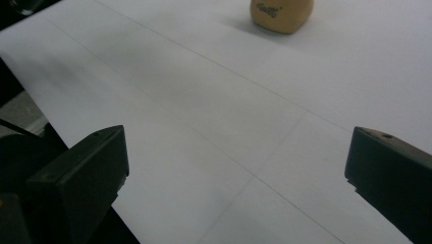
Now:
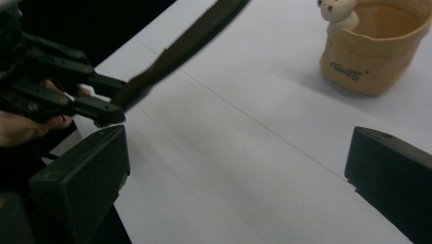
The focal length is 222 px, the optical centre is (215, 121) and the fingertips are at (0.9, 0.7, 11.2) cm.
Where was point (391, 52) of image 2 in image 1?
out of view
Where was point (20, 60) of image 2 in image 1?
out of view
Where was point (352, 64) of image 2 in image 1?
[270, 2]
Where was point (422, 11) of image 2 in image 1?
out of view
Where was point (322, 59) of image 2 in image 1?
[251, 4]
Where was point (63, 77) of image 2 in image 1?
out of view
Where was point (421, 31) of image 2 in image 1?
out of view
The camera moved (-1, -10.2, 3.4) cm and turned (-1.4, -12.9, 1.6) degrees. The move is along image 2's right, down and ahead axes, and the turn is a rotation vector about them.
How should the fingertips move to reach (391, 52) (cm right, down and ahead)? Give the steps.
In image 1: out of view, so can't triangulate
Estimated depth ≈ 18.5 cm
Right of the camera ≈ 14.8 cm
Down from the camera ≈ -5.9 cm
Offset = (right, down, depth) − fingertips = (14.8, -5.9, 18.5) − (0.9, 0.7, 11.2) = (13.9, -6.6, 7.3) cm
Between the fingers? no
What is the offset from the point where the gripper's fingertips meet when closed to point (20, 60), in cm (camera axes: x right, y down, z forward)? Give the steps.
In image 1: out of view, so can't triangulate
Estimated depth ≈ 19.0 cm
Right of the camera = (x − centre x) × depth / focal length = (20 − 215) × 19.0 / 222 = -16.7 cm
Down from the camera = (y − centre y) × depth / focal length = (60 − 121) × 19.0 / 222 = -5.2 cm
Offset = (right, down, depth) − fingertips = (-16.7, -5.2, 19.0) − (0.9, 0.7, 11.2) = (-17.6, -5.9, 7.8) cm
Between the fingers? no
